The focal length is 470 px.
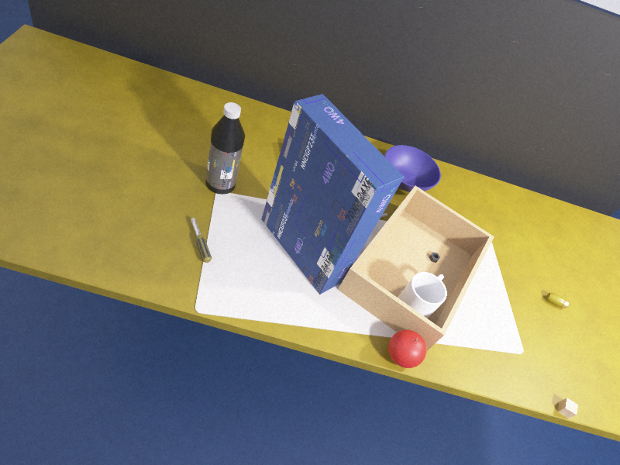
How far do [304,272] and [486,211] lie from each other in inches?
21.18

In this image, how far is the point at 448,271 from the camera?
100.8 centimetres

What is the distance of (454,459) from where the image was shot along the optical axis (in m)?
1.48

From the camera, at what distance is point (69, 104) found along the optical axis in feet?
3.37

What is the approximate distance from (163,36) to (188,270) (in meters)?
0.65

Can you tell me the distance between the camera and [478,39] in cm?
104.0

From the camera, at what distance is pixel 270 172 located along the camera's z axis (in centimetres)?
105.9

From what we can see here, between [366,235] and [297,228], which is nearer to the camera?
[366,235]

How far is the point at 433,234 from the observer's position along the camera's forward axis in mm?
1065

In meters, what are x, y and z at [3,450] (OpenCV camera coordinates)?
(-0.779, 0.555, 1.194)

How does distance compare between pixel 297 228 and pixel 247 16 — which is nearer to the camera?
pixel 297 228

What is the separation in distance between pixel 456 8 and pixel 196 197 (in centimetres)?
68.0

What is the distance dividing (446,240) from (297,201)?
41.1 centimetres

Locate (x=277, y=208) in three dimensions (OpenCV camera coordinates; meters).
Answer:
(-0.063, -0.047, 0.899)

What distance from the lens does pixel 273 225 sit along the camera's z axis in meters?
0.94

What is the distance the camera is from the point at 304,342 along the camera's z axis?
0.82 metres

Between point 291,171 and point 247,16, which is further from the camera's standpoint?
point 247,16
